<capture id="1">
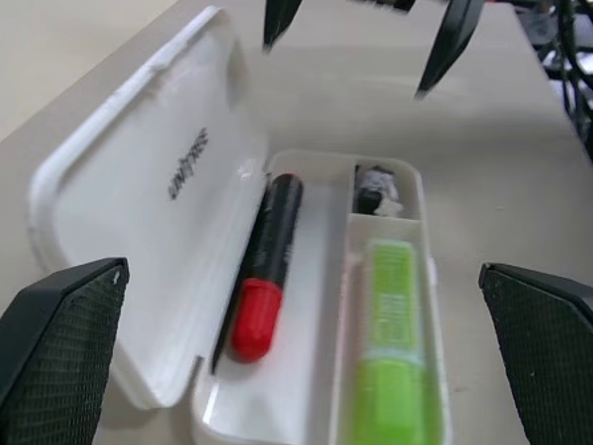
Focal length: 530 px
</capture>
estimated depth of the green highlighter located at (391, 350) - 186 mm
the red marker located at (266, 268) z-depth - 214 mm
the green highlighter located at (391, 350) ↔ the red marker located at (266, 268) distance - 61 mm
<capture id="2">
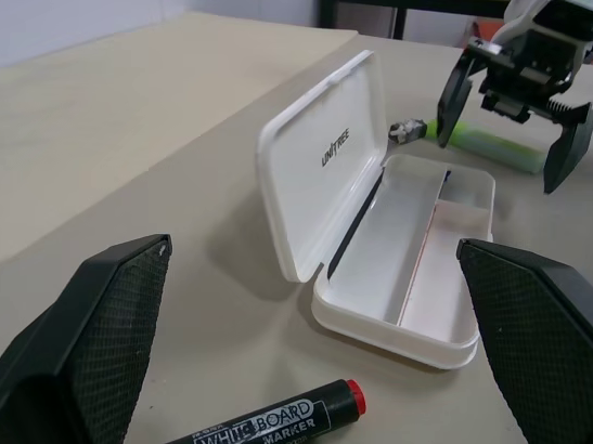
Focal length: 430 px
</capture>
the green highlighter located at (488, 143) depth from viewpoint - 376 mm
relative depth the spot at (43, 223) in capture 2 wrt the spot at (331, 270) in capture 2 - 41 mm
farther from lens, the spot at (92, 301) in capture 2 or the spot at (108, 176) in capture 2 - The spot at (108, 176) in capture 2
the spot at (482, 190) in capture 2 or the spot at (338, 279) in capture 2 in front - The spot at (338, 279) in capture 2
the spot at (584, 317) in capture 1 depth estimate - 74 mm
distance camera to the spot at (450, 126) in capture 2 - 319 mm
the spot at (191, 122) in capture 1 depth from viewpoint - 206 mm
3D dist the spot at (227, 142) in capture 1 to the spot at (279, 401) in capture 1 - 125 mm
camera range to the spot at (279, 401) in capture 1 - 176 mm
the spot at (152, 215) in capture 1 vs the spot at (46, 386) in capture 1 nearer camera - The spot at (46, 386) in capture 1
